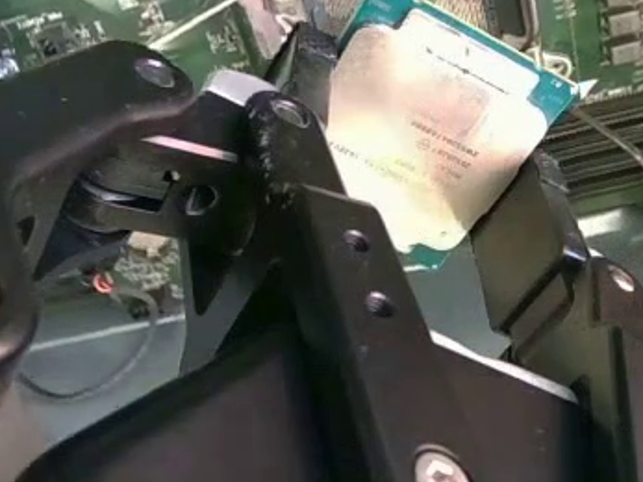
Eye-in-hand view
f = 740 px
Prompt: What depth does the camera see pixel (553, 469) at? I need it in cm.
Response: Approximately 8.3 cm.

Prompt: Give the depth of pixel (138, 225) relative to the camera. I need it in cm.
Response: Approximately 10.7 cm.

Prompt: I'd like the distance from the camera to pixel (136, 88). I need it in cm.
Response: Approximately 10.2 cm.

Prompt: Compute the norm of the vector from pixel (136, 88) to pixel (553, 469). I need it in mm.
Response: Approximately 72 mm.

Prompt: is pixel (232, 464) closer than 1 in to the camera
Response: Nope.

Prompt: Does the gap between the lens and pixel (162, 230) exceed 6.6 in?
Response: Nope.

